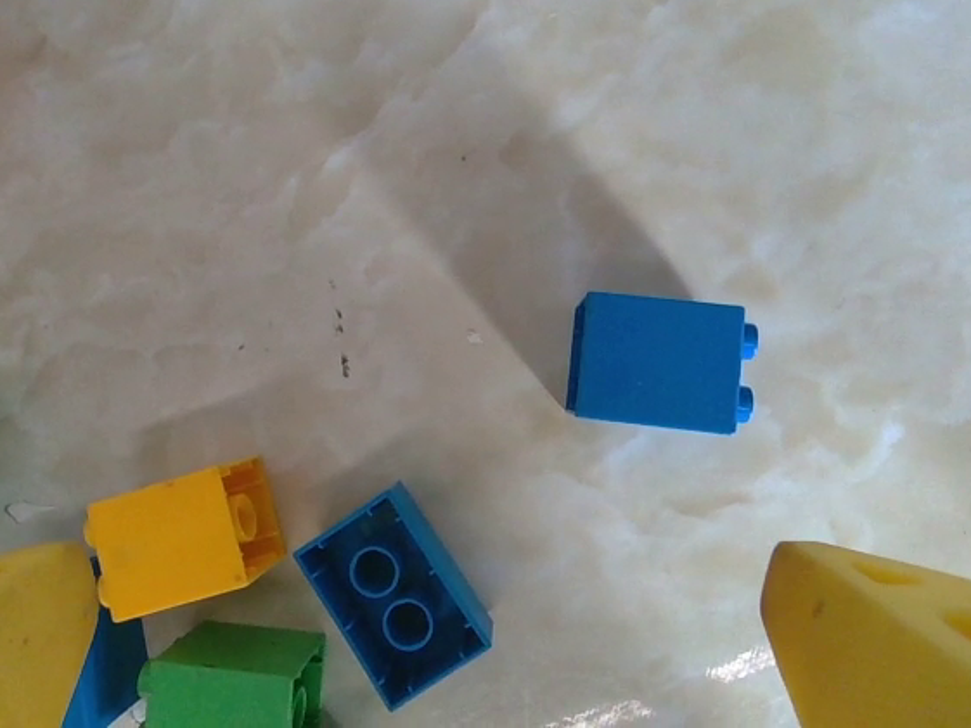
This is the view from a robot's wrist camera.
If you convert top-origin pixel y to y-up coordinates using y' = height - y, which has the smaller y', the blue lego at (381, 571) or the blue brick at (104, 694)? The blue brick.
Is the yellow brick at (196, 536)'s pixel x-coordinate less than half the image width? Yes.
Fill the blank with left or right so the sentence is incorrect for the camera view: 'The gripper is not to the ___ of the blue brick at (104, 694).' Right.
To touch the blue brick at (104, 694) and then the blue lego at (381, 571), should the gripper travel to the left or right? Right.
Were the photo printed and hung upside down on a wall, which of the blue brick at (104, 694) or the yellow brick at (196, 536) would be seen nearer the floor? The yellow brick.
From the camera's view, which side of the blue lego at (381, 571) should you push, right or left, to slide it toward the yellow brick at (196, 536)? Right.
